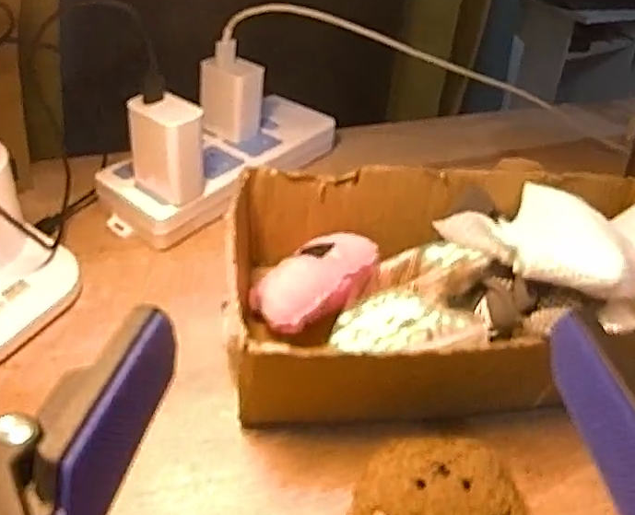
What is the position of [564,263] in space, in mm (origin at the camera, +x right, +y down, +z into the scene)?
(116, 6, 248)

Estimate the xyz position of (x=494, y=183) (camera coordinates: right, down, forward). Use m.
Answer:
(0.105, -0.042, 0.322)

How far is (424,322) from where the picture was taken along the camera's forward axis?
0.796 feet

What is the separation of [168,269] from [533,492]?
9.37 inches

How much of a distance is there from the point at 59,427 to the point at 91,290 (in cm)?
25.0

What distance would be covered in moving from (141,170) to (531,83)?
1092 mm

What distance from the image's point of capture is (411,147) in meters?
0.482

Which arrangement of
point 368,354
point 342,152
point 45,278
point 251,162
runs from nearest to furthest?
point 368,354 < point 45,278 < point 251,162 < point 342,152

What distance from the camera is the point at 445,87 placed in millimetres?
1022

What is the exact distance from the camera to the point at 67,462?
0.074m

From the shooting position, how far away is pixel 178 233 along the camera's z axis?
349 mm

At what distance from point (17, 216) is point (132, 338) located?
0.787ft

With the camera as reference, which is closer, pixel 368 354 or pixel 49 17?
pixel 368 354

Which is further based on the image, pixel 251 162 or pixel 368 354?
pixel 251 162

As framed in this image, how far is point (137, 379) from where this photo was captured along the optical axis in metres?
0.101

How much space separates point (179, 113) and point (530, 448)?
0.262 meters

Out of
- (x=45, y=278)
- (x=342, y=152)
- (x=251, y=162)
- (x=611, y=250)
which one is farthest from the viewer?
(x=342, y=152)

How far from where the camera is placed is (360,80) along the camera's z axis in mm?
997

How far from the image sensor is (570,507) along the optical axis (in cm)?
22.9

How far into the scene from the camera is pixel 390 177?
312 millimetres

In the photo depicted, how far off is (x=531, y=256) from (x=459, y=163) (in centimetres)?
23.8

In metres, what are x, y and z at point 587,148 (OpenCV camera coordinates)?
(0.268, -0.102, 0.507)

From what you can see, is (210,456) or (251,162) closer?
(210,456)
